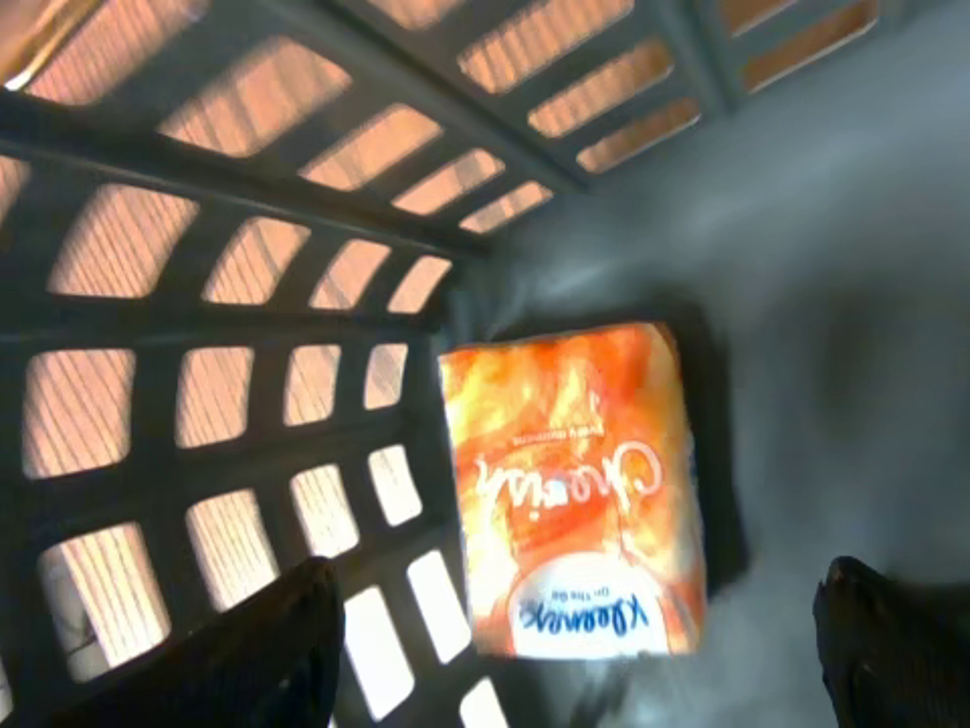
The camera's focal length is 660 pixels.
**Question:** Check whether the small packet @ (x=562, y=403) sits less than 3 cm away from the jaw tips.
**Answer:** Nope.

